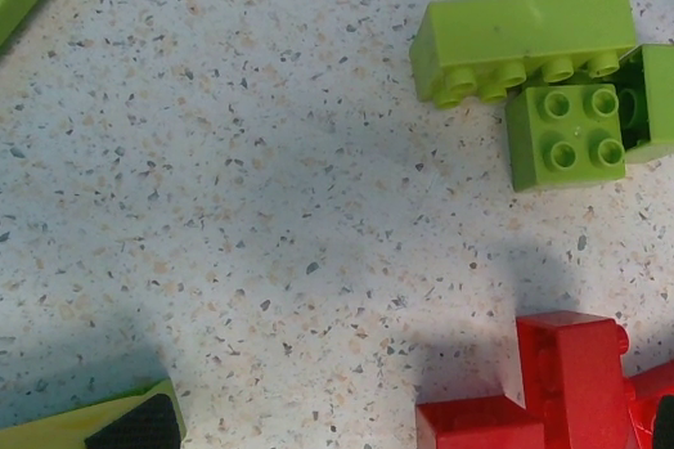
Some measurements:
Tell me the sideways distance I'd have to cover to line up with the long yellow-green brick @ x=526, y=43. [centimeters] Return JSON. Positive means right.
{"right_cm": 3.2}
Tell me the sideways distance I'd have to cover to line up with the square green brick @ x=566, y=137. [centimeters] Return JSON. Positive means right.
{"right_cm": 4.7}
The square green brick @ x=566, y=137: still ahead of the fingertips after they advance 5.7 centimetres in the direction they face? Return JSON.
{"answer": true}
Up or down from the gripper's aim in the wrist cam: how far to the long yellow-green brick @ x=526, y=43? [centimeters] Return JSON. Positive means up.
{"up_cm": 5.8}
